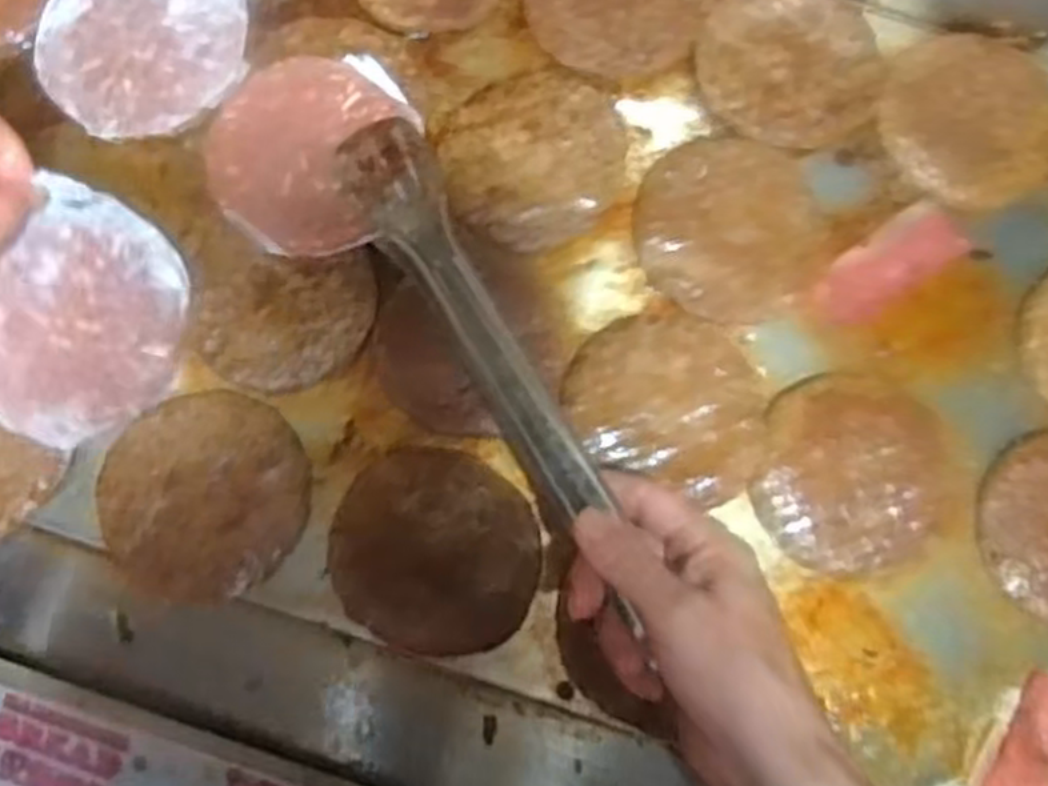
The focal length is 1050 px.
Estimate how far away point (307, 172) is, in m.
0.520
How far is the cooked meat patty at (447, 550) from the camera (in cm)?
49.4
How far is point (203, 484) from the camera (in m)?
0.493
